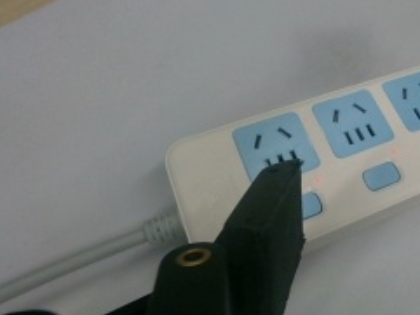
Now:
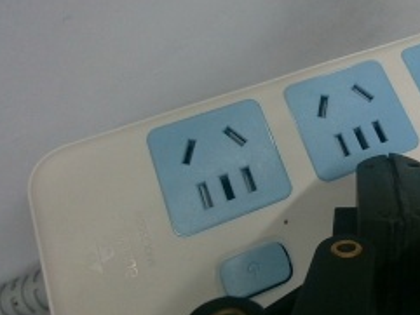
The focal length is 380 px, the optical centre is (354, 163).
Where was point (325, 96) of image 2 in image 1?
[337, 110]
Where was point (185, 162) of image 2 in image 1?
[256, 148]
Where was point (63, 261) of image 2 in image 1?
[190, 202]
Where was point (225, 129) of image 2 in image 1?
[278, 129]
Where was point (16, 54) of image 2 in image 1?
[129, 89]
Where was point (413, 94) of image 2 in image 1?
[390, 109]
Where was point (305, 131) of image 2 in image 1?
[326, 130]
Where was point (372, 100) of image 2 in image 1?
[365, 112]
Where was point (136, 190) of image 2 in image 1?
[229, 163]
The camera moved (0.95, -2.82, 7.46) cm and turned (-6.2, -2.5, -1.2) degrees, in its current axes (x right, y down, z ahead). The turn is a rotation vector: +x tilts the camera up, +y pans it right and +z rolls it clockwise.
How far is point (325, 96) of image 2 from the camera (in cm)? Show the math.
In image 1: (337, 110)
Lens distortion: small
Corrected for the turn = (337, 110) rotated by (6.2, 2.5, 1.2) degrees = (355, 67)
Disparity in x = 355 − 325 = 30 px
Pixels from centre = 355 − 354 = 1 px
Depth = (focal length × move right − pixels from centre × move ahead) / disparity = (380 × 0.95 − 1 × 7.46) / 30 = (361 − 7.46) / 30 = 353.54 / 30 = 11.8 cm
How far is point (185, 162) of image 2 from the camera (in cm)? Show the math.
In image 1: (256, 148)
Lens distortion: small
Corrected for the turn = (256, 148) rotated by (6.2, 2.5, 1.2) degrees = (273, 105)
Disparity in x = 273 − 185 = 88 px
Pixels from centre = 273 − 354 = -81 px
Depth = (focal length × move right − pixels from centre × move ahead) / disparity = (380 × 0.95 − (-81) × 7.46) / 88 = (361 − (-604.26)) / 88 = 965.26 / 88 = 11.0 cm
